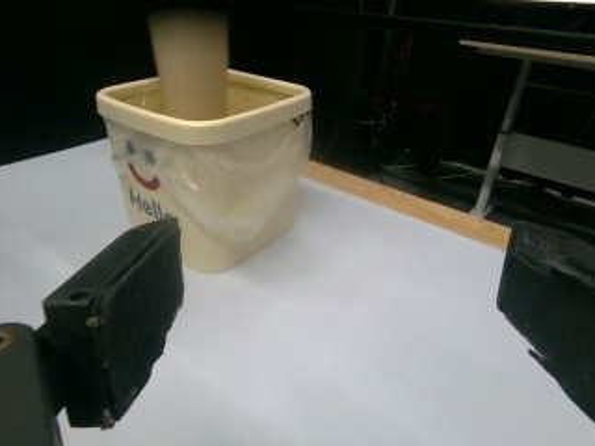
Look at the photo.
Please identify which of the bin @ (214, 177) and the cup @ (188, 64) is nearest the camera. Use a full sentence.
Between the bin @ (214, 177) and the cup @ (188, 64), the one more in the foreground is the bin.
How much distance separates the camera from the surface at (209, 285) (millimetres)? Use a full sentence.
From the lens, the surface at (209, 285) is about 372 mm away.
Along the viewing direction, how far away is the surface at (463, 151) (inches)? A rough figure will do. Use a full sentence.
The estimated depth of the surface at (463, 151) from the camera is 82 in.
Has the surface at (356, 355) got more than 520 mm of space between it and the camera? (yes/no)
no
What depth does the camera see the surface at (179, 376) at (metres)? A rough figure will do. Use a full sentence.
The camera is separated from the surface at (179, 376) by 0.29 m.
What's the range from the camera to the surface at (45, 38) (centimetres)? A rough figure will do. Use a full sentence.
The z-distance from the camera to the surface at (45, 38) is 72 cm.
